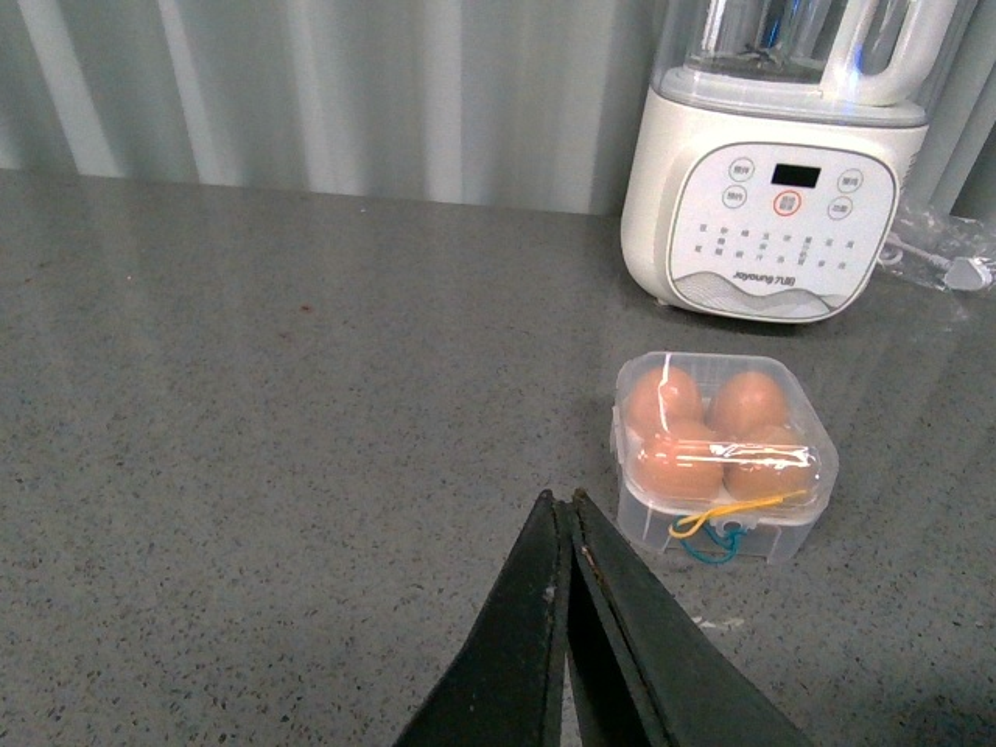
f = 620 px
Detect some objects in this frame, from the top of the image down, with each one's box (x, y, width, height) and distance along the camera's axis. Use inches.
white blender: [621, 0, 336, 322], 17.0 in
gray curtain: [0, 0, 996, 218], 27.0 in
clear plastic bag: [878, 199, 118, 92], 25.3 in
clear plastic container: [612, 352, 225, 211], 11.2 in
brown egg: [624, 366, 79, 73], 12.7 in
brown egg: [707, 372, 82, 68], 12.9 in
brown egg: [632, 420, 92, 80], 11.3 in
brown egg: [725, 425, 92, 76], 11.1 in
yellow rubber band: [669, 490, 137, 50], 11.7 in
blue rubber band: [672, 517, 75, 48], 11.9 in

